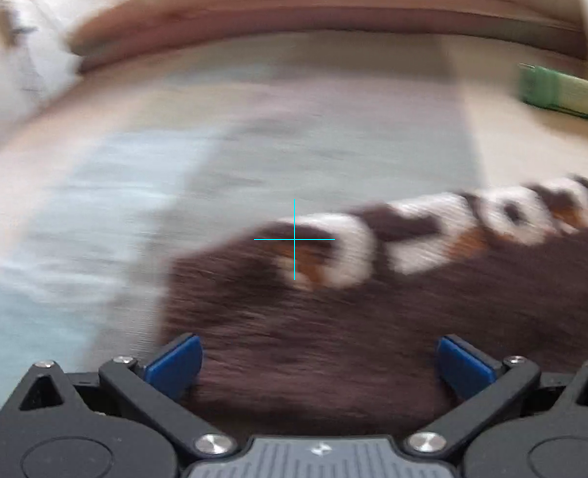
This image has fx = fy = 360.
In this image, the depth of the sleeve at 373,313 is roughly 163 millimetres.
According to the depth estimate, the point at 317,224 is 202 millimetres from the camera.
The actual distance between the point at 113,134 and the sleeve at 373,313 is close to 395 millimetres.
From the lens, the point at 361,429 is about 126 millimetres away.
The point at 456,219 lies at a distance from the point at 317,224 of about 80 millimetres.
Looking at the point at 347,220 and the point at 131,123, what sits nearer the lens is the point at 347,220.
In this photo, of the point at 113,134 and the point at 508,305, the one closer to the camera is the point at 508,305.
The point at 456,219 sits 194 millimetres from the camera.
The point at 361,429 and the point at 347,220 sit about 113 millimetres from each other.
